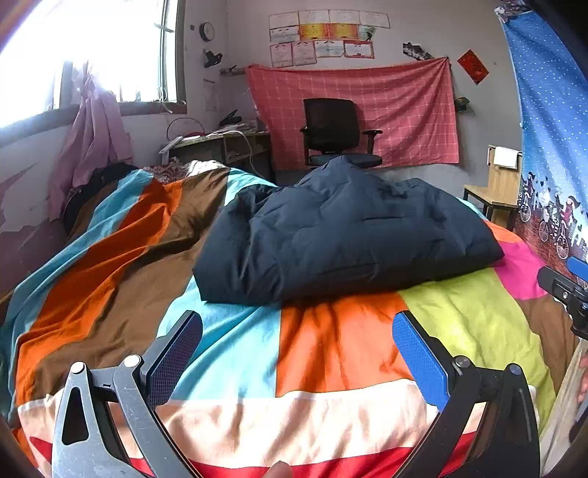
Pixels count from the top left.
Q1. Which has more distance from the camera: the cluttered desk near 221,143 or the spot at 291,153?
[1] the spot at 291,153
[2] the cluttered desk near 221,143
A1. 1

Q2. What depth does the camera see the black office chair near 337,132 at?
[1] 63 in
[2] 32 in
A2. 1

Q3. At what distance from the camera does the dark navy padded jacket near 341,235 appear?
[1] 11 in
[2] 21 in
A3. 1

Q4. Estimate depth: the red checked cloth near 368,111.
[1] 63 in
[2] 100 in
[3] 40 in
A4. 1

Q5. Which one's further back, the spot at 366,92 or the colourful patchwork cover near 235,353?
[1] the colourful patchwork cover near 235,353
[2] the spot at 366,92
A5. 2

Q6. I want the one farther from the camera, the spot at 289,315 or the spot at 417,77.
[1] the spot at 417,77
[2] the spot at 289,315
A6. 1

